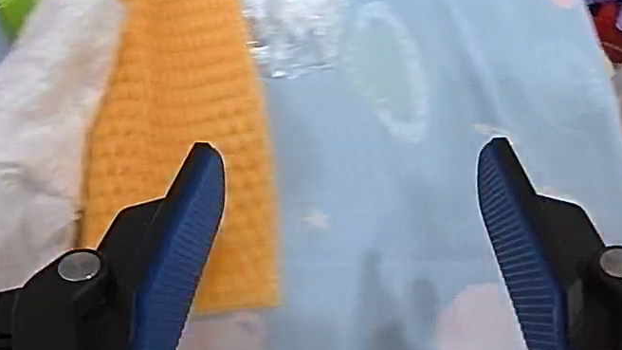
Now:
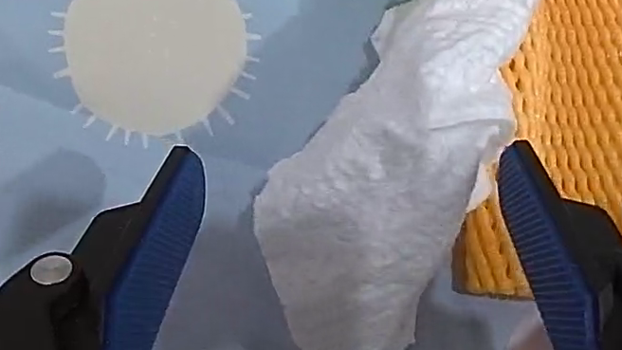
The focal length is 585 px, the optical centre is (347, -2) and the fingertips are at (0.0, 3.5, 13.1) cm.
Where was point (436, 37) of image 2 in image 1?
out of view
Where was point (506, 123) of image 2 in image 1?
[22, 165]
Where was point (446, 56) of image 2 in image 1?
out of view
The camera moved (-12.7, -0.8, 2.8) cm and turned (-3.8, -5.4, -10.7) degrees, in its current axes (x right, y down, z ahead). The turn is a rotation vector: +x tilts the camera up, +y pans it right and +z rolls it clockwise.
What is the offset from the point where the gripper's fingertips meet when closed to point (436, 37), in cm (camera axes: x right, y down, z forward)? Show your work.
Same point in image 1: out of view, so can't triangulate
Estimated depth ≈ 13.6 cm
Right of the camera = (x - centre x) · depth / focal length = (436 - 347) · 13.6 / 585 = 2.1 cm
Down from the camera = (y - centre y) · depth / focal length = (37 - (-2)) · 13.6 / 585 = 0.9 cm
From the fingertips = (right, down, depth) - fingertips = (2.1, 0.9, 13.6) - (0.0, 3.5, 13.1) = (2.1, -2.6, 0.5) cm
Between the fingers? no
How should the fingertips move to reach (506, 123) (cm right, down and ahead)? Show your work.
Same point in image 1: (22, 165)
Lens distortion: too large to triangulate
Estimated depth ≈ 12.9 cm
Right of the camera ≈ 3.7 cm
Down from the camera ≈ 2.9 cm
From the fingertips = (right, down, depth) - fingertips = (3.7, 2.9, 12.9) - (0.0, 3.5, 13.1) = (3.7, -0.6, -0.2) cm
Between the fingers? maybe
